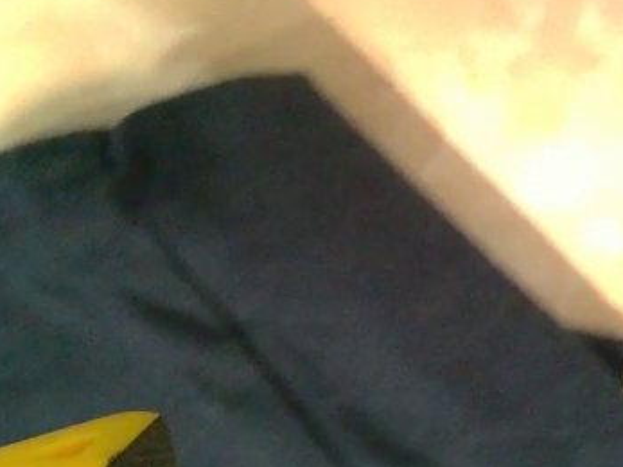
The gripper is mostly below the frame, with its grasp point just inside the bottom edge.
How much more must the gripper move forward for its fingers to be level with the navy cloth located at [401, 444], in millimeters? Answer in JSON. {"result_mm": 45}
